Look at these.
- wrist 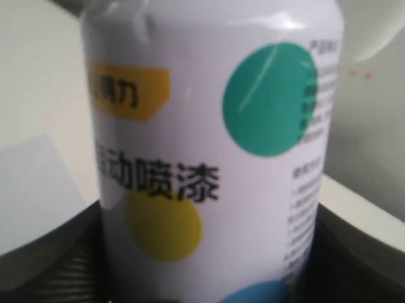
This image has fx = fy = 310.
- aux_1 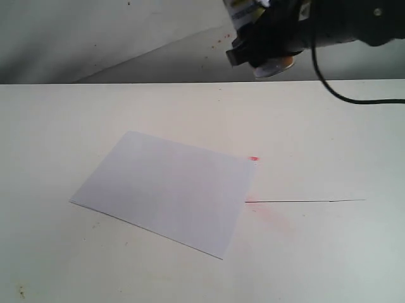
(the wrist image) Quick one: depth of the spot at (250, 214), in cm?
7.0 cm.
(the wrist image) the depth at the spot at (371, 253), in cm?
7.5 cm.
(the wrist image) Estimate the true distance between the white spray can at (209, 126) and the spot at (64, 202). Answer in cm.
37.4 cm.
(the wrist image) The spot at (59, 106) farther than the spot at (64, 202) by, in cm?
8.6 cm.
